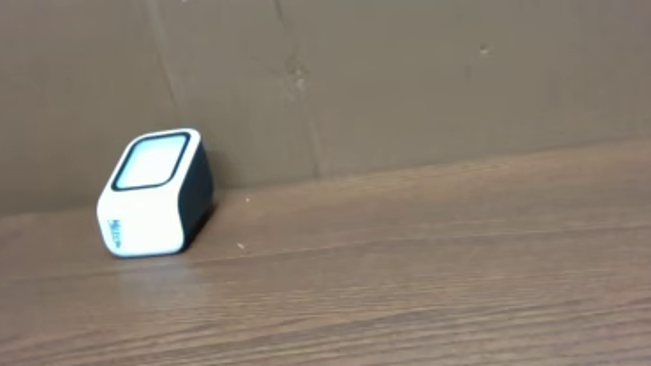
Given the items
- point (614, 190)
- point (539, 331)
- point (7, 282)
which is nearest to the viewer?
point (539, 331)

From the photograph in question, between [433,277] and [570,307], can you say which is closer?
[570,307]

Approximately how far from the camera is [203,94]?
25.69 inches

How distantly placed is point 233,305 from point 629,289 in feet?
0.96

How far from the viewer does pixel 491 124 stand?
0.60 m

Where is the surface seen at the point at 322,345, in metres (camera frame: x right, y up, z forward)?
(-0.002, -0.113, 0.393)

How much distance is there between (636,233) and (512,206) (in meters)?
0.11

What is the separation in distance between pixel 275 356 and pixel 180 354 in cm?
7.6

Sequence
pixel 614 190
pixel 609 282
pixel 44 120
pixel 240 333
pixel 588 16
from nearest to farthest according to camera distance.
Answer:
pixel 609 282 → pixel 240 333 → pixel 614 190 → pixel 588 16 → pixel 44 120

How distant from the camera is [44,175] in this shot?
2.454 ft

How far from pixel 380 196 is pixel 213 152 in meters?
0.22

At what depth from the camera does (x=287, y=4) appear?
0.59 m

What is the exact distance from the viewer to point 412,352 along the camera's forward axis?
0.37 meters

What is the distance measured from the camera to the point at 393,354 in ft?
1.21

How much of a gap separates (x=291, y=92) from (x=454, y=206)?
0.732 feet

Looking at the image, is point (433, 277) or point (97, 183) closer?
point (433, 277)

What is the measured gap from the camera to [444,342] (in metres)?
0.37

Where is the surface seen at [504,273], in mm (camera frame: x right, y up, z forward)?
(134, -68, 423)

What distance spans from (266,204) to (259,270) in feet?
0.43

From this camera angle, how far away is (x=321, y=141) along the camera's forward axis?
0.65 meters

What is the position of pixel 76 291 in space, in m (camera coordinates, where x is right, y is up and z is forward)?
(-0.234, -0.102, 0.538)

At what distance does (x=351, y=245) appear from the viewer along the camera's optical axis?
0.51 metres
